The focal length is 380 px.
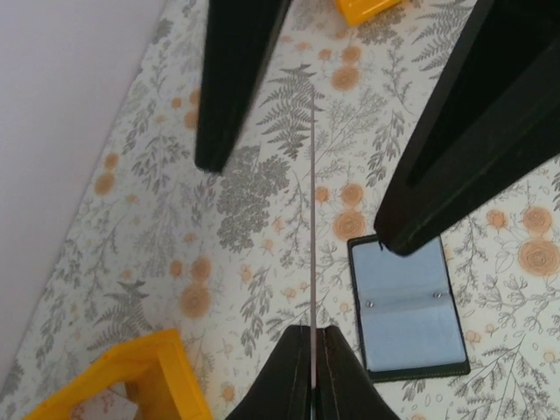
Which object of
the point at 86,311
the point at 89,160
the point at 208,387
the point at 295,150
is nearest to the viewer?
the point at 208,387

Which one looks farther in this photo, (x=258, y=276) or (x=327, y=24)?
(x=327, y=24)

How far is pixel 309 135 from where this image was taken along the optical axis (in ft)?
1.684

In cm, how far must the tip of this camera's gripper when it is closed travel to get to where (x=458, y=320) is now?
33.3

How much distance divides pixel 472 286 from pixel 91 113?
608 mm

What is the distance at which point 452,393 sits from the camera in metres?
0.359

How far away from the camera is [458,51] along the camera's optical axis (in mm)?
88

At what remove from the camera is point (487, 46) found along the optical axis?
8.3 centimetres

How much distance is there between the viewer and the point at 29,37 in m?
0.523

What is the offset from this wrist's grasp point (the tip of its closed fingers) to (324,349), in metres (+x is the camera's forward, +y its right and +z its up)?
(-0.018, 0.000, 0.006)

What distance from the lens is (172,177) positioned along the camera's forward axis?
0.577 metres

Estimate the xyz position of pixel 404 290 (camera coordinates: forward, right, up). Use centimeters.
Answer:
(39.4, 13.3, -8.5)

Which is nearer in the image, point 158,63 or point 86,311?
point 86,311

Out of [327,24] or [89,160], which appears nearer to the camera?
[327,24]

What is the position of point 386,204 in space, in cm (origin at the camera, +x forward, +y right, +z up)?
(8.9, 2.5, 0.1)

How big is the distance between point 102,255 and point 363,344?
1.313 feet

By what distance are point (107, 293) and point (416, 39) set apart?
556mm

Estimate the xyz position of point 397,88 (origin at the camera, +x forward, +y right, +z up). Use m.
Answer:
(0.488, 0.156, 0.160)

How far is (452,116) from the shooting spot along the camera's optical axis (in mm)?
83

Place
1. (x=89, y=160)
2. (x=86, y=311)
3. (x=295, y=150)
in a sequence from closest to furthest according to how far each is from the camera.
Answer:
(x=295, y=150), (x=86, y=311), (x=89, y=160)

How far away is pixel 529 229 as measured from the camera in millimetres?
379

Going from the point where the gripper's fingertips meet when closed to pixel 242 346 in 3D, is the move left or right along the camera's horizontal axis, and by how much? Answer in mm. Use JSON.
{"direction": "left", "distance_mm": 52}

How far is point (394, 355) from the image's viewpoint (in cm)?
37.9

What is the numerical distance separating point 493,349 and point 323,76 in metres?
0.403

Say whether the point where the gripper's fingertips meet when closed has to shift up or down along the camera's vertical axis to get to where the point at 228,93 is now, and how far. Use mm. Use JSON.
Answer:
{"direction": "up", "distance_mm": 53}

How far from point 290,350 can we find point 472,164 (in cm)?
5.0
